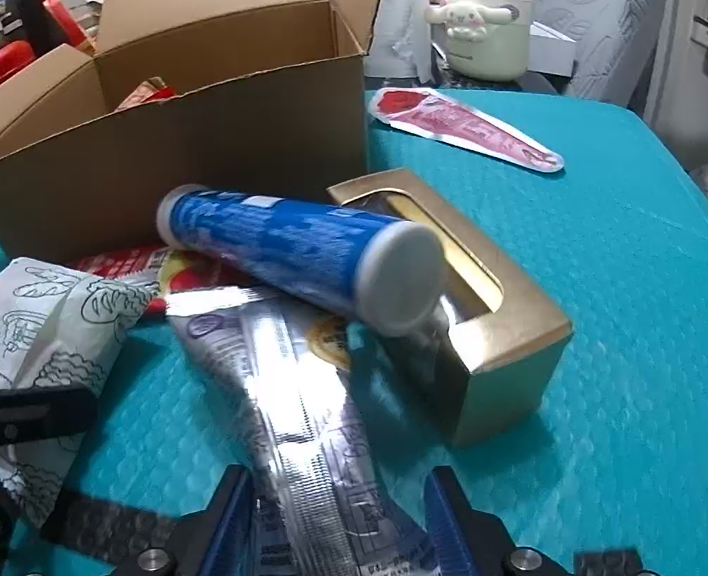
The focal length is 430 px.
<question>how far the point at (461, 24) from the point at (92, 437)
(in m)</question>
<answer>0.457</answer>
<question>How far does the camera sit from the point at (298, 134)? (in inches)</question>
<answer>7.4</answer>
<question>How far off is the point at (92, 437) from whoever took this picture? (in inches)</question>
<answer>5.4</answer>
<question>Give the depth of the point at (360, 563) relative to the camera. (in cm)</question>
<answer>8.2</answer>
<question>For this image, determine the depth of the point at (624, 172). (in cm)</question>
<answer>24.2</answer>
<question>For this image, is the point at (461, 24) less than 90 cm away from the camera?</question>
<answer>Yes.</answer>
